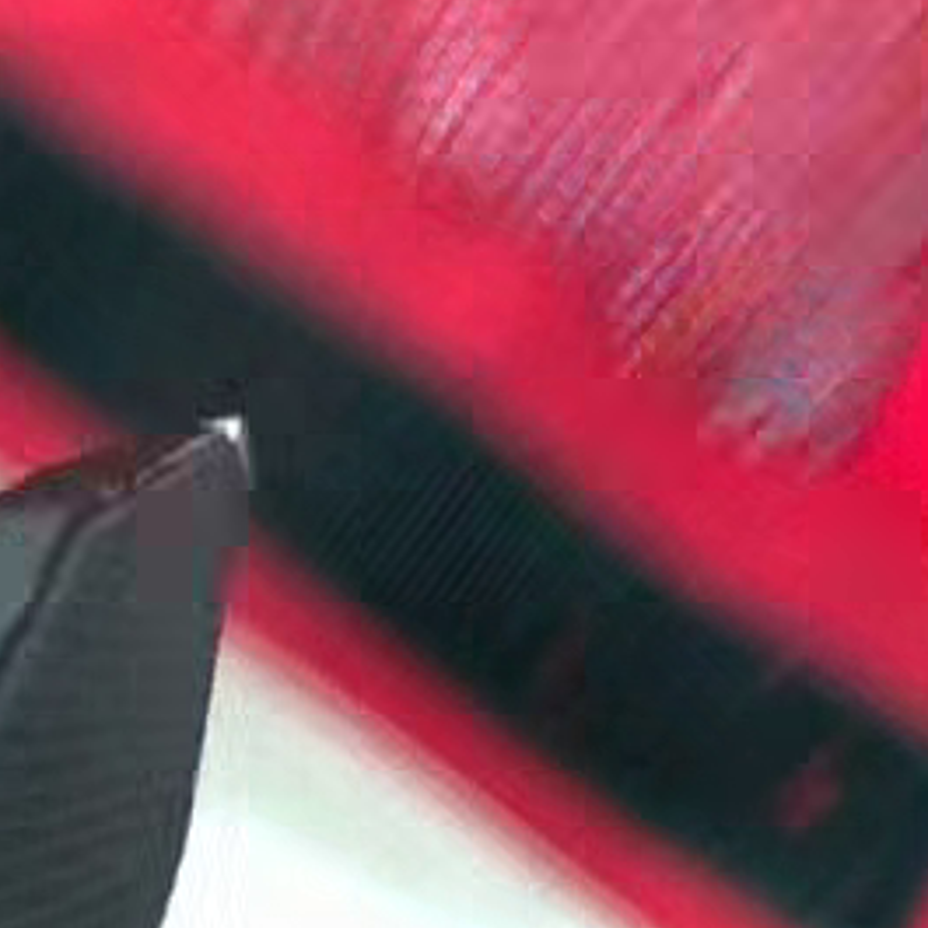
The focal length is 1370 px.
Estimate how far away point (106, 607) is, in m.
0.074
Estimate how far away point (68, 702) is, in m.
0.069
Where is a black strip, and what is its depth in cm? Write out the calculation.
Position in the image: (737, 751)
Opposite edges: (352, 600), (472, 432)
Size in pixels = sqrt((472 - 352)**2 + (600 - 432)**2) = 206 px
Actual size ~ 1.9 cm
Distance = focal length * actual size / size in pixels = 1370 * 1.9 / 206 = 12.6 cm
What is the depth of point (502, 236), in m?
0.139
